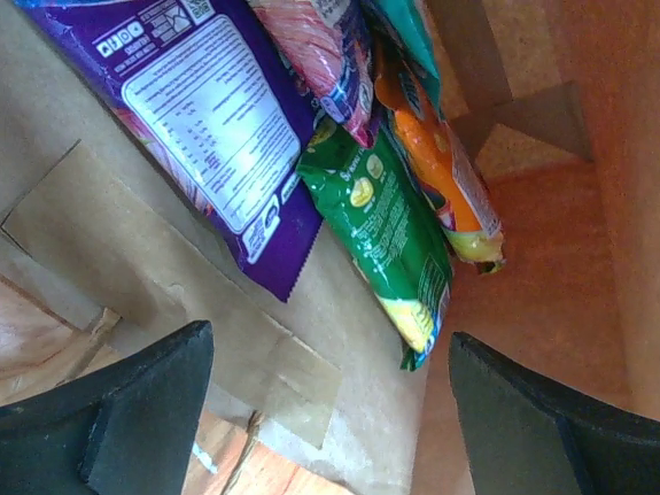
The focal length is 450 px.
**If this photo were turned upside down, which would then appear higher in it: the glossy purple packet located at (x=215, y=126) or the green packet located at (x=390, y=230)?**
the green packet

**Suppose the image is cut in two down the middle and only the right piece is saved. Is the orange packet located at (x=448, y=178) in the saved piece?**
yes

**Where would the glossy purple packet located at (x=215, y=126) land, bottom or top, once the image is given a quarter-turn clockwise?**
top

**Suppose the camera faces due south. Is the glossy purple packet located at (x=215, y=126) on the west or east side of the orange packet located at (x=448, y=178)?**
east

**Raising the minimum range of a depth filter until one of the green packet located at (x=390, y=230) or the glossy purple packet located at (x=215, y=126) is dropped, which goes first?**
the glossy purple packet

